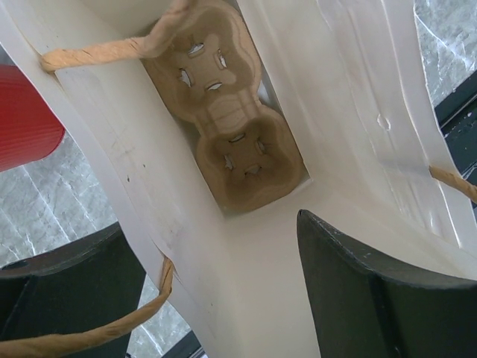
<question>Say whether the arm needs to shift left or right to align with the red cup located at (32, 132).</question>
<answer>Left.</answer>
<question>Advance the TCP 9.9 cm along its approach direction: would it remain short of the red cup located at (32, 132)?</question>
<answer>Yes.</answer>
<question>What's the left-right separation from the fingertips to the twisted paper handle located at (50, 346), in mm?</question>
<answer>39 mm left.</answer>
